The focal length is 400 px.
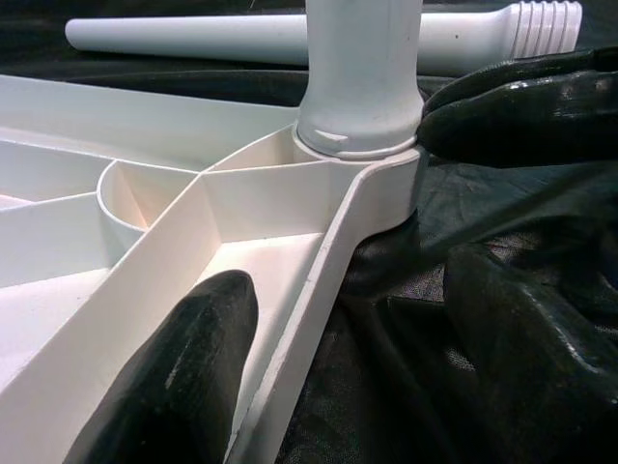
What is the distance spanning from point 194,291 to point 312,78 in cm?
10.5

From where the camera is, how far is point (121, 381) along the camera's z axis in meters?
0.060

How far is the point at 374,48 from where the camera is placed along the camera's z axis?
0.434 feet

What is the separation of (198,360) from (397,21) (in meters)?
0.120

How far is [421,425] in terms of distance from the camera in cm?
10.5

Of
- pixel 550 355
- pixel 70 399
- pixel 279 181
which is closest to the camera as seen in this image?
pixel 550 355

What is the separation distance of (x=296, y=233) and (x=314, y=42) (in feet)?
0.249

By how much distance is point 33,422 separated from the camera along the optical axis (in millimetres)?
94

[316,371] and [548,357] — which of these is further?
[316,371]

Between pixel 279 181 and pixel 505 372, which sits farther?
pixel 279 181

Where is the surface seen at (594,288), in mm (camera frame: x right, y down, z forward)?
(100, 21, 139)

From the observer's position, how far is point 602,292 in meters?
0.138

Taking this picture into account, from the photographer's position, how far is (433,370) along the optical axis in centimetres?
11.6

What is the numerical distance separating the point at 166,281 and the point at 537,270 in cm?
13.6

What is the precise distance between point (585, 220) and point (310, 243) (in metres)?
0.115

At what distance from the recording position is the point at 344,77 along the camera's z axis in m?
0.140

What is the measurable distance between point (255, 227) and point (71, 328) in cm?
8.3

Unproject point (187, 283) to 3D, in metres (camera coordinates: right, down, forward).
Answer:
(-0.049, 0.020, 0.151)

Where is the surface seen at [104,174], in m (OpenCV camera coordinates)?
(-0.085, -0.023, 0.158)

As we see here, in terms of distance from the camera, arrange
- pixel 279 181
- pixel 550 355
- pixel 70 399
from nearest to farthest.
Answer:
pixel 550 355 < pixel 70 399 < pixel 279 181

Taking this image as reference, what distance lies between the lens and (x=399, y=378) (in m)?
0.115

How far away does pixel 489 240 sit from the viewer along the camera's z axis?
0.520ft

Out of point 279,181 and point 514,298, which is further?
point 279,181
